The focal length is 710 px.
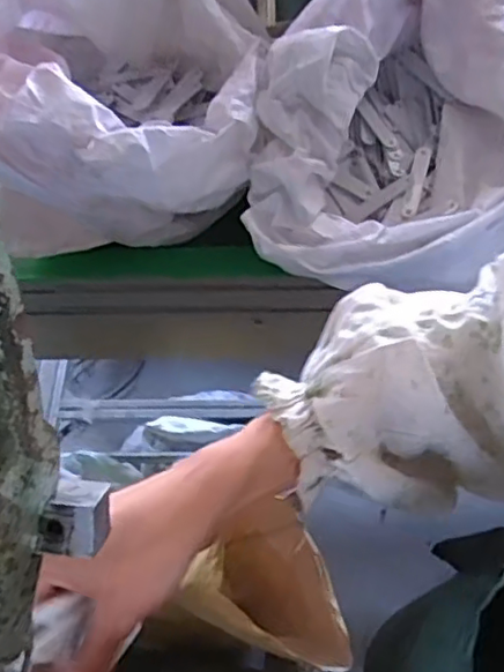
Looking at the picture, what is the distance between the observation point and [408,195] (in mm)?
756

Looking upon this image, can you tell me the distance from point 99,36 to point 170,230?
0.734ft

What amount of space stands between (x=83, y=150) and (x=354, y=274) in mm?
264

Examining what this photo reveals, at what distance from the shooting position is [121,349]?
0.931m

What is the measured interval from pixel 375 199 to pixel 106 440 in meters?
0.925

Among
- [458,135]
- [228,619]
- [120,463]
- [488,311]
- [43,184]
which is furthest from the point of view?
[120,463]

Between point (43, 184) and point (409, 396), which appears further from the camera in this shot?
point (43, 184)

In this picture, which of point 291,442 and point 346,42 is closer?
point 291,442

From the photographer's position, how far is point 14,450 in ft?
0.706

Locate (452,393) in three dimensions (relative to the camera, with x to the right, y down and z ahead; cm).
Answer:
(10.5, 3.0, 36.9)

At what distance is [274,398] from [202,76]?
0.616 meters

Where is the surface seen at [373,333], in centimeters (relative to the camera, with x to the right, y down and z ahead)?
(6.0, -0.1, 34.5)

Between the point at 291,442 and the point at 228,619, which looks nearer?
the point at 291,442

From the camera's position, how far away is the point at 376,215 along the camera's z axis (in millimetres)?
767

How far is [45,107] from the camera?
61.9 centimetres

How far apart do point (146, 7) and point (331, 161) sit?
0.274 meters

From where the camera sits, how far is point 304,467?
0.346m

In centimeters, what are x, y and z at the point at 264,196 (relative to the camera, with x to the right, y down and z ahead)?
(1.2, -13.2, 67.8)

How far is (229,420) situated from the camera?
57.14 inches

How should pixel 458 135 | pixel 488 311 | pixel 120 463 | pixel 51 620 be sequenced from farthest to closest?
pixel 120 463 → pixel 458 135 → pixel 488 311 → pixel 51 620

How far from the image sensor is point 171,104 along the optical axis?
837mm

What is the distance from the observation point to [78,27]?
0.761 meters

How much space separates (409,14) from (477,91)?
5.15 inches
